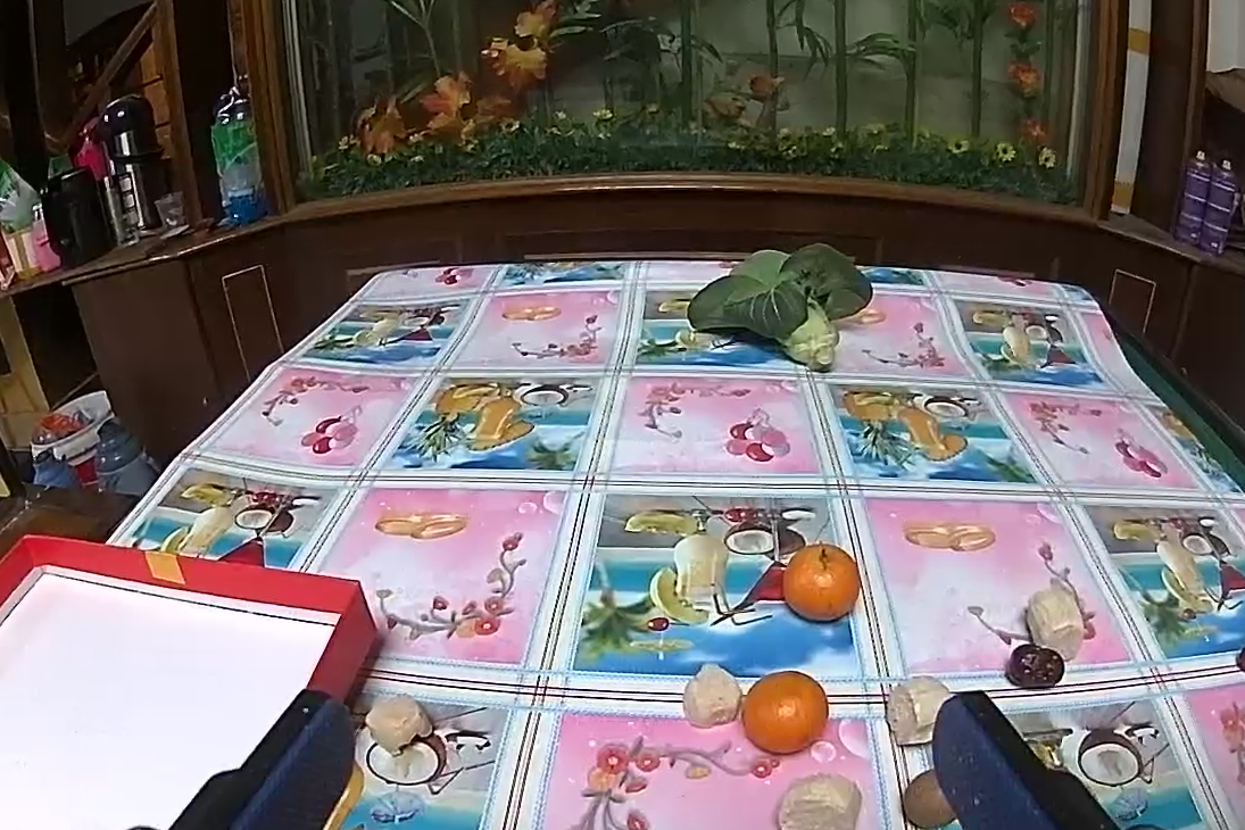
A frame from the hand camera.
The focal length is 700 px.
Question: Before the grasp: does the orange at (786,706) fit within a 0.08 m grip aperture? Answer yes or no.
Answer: yes

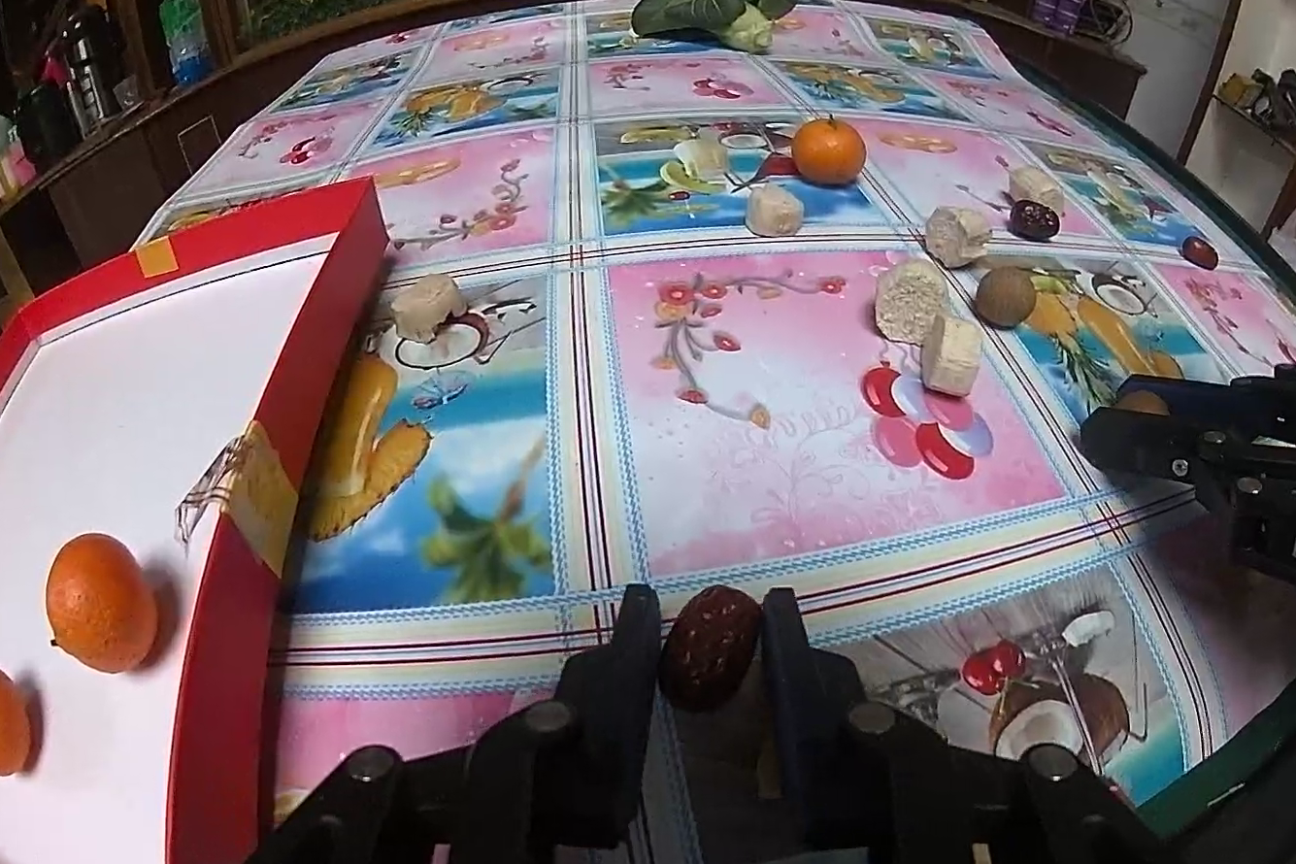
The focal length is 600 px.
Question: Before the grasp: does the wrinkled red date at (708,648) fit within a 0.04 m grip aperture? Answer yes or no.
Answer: yes

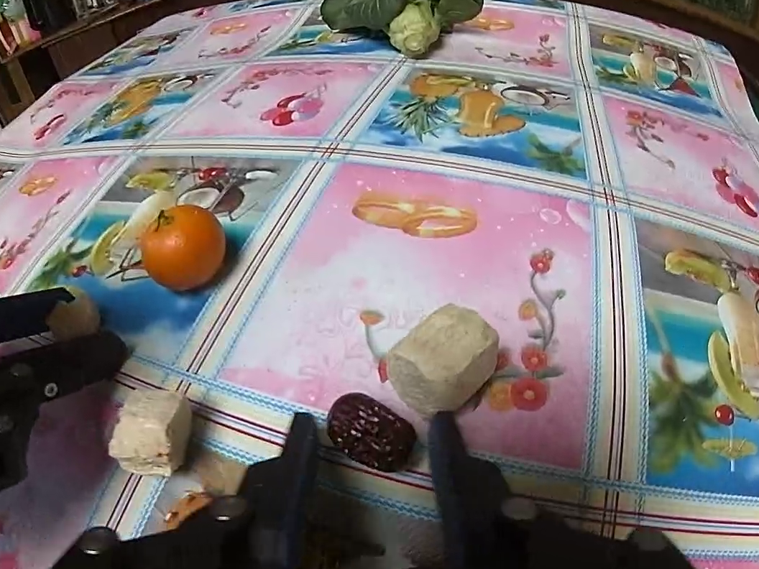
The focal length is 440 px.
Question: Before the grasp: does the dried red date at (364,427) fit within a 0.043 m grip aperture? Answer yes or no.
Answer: yes

